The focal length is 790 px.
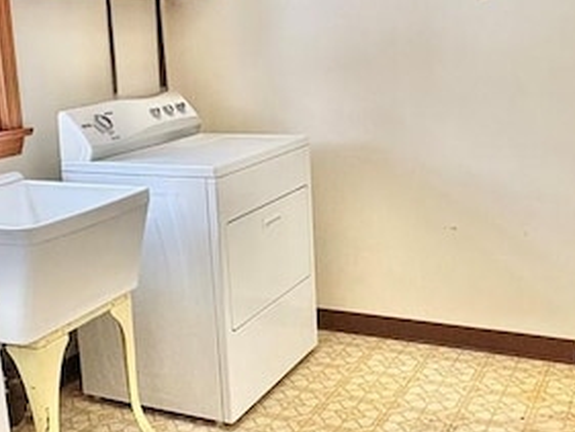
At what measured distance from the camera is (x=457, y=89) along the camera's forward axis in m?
3.01

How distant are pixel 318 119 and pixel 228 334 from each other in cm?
109

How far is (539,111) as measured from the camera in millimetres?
2889

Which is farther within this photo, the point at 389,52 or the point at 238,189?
the point at 389,52

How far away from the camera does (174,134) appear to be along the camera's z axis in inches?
125

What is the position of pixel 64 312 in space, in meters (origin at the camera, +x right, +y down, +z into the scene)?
(-0.60, 0.26, 2.14)

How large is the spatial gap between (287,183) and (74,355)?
1087 mm

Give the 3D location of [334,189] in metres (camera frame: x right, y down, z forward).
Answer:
(0.20, -0.12, 3.35)

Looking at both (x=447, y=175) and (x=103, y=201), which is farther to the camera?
(x=447, y=175)

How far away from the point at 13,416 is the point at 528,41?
7.52ft

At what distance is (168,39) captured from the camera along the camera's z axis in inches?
137

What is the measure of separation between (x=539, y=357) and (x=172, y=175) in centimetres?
162

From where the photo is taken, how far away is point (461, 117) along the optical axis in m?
3.03

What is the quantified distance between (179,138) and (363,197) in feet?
2.63

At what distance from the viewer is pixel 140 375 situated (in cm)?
282

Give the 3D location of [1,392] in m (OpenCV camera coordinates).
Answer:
(-0.66, 0.40, 1.83)

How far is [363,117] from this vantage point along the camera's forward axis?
10.5 ft

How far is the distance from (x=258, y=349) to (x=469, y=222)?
0.98 metres

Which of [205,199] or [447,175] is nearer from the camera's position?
[205,199]

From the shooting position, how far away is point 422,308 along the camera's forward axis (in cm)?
329

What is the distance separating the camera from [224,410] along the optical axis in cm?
269
